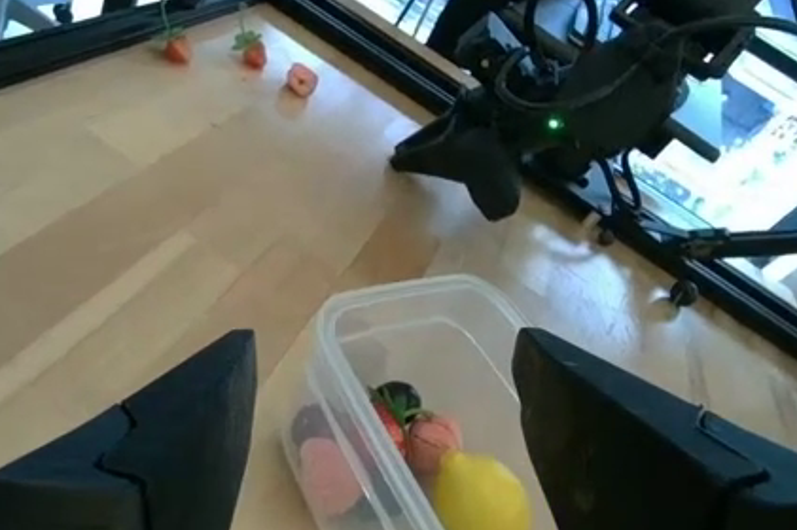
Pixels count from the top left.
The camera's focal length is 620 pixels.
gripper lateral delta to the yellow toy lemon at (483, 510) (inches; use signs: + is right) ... 2.6
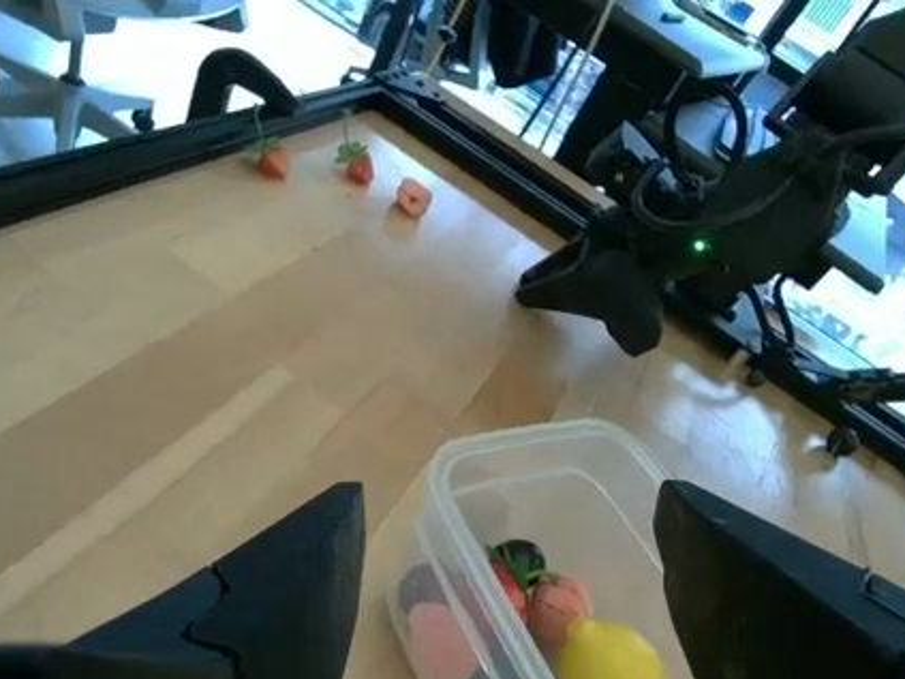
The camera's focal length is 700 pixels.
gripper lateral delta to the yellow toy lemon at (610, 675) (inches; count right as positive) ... 2.5
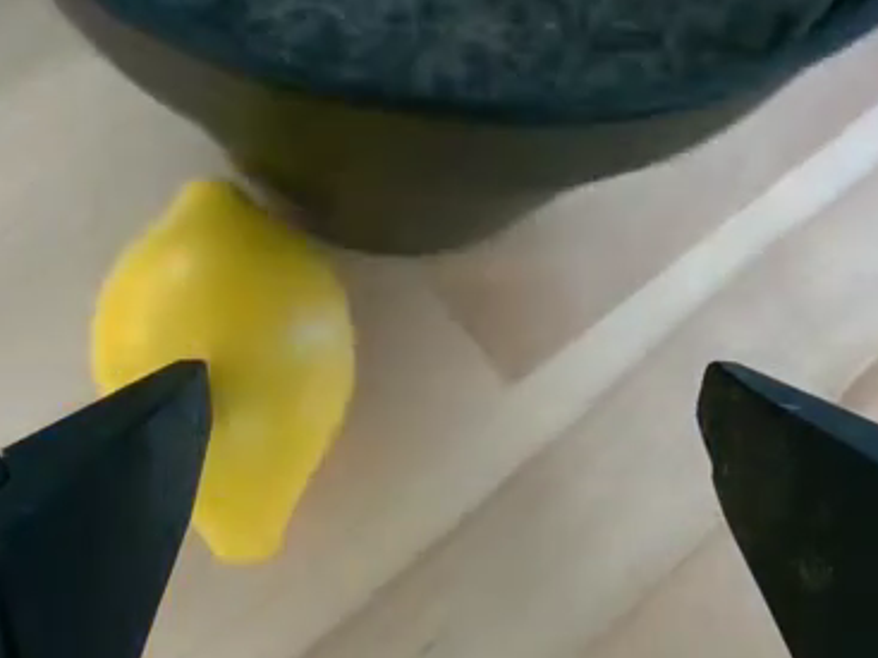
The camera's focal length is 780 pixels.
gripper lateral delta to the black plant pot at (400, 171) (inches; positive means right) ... -0.3
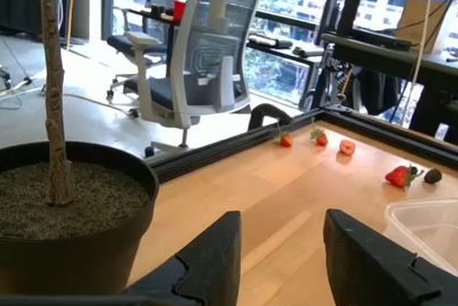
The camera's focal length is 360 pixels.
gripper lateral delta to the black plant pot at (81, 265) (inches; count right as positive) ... -4.2
